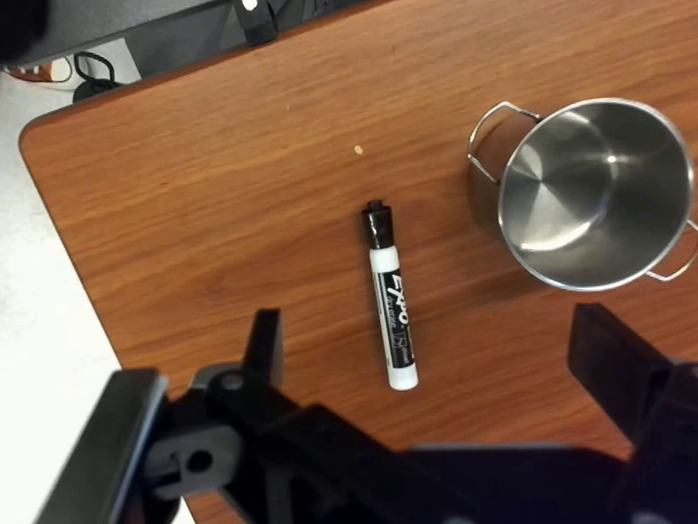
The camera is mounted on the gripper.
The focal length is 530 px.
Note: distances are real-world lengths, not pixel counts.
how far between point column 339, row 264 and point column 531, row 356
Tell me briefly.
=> Estimated: 5.6in.
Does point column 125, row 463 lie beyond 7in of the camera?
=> no
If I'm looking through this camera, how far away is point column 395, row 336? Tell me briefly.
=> Somewhere near 12.6in.
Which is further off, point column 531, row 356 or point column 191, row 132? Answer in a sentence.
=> I think point column 531, row 356.
